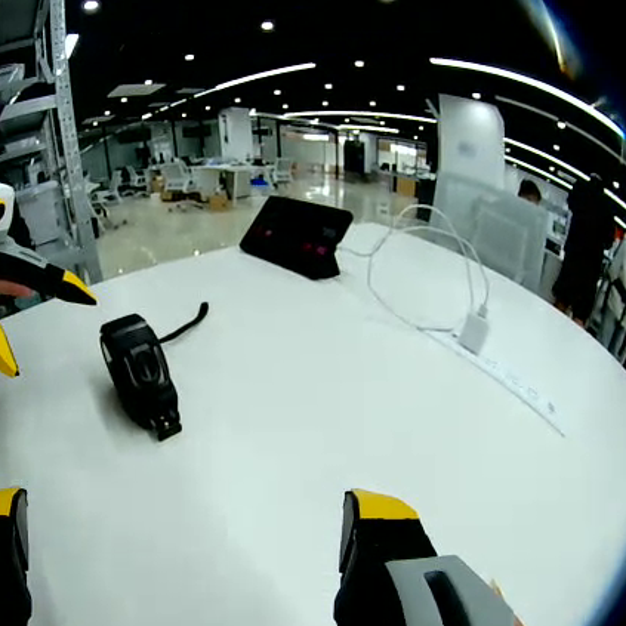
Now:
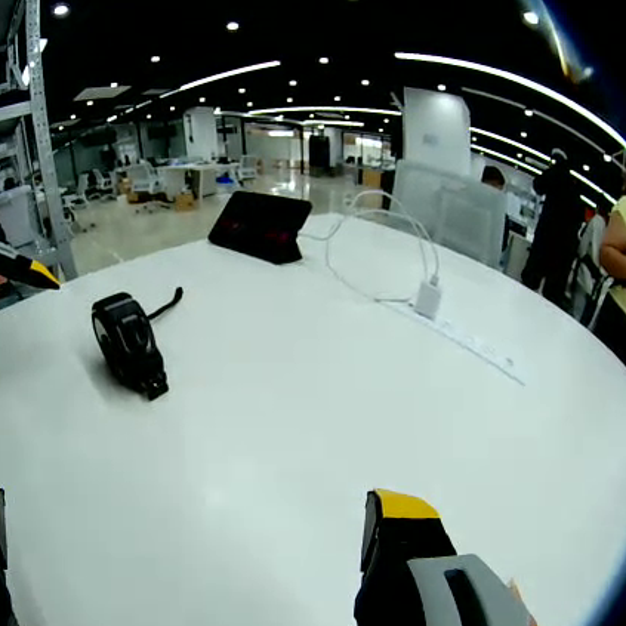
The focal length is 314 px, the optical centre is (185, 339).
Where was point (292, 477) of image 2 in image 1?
[310, 547]
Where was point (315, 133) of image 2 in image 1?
[351, 138]
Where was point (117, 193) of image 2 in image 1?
[151, 190]
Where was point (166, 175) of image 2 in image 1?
[200, 174]
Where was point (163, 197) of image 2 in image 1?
[197, 197]
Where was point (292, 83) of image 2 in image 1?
[327, 86]
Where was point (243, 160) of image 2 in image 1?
[278, 163]
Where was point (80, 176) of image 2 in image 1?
[114, 173]
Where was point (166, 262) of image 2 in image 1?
[194, 271]
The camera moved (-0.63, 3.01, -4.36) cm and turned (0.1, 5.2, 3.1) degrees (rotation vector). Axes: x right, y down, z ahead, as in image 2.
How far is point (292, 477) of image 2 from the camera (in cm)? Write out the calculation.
Match in image 1: (310, 547)
Lens distortion: too large to triangulate
Depth by eye ≈ 21.7 cm
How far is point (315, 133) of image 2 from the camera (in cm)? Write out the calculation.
Match in image 1: (351, 138)
Lens distortion: too large to triangulate
Depth by eye ≈ 473.9 cm
